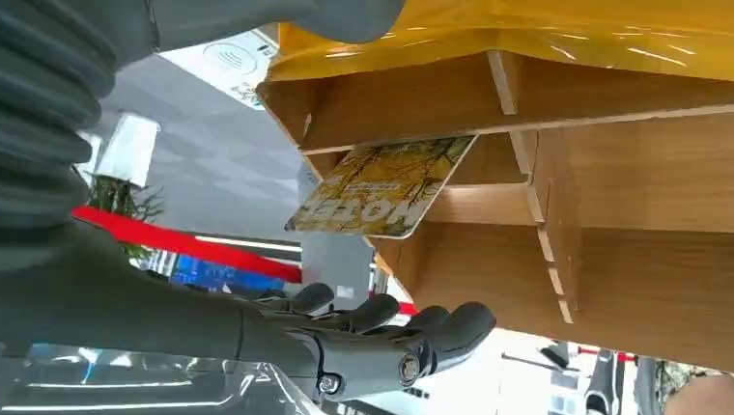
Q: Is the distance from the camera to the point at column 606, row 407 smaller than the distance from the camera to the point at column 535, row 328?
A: no
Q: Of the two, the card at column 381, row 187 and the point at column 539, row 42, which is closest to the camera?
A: the point at column 539, row 42
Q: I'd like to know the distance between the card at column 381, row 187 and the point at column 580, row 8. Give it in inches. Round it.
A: 3 inches
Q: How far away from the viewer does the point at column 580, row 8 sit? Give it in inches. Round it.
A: 4 inches
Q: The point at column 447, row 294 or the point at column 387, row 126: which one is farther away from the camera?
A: the point at column 447, row 294
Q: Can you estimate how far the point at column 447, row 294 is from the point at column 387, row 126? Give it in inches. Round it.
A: 5 inches
